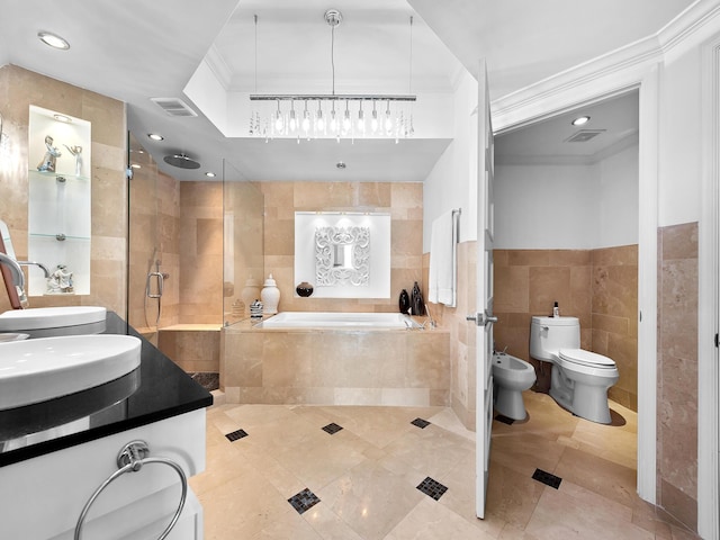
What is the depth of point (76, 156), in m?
1.921
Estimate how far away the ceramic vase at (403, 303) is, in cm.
343.3
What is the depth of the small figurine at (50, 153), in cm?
180.4
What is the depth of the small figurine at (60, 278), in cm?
185.7
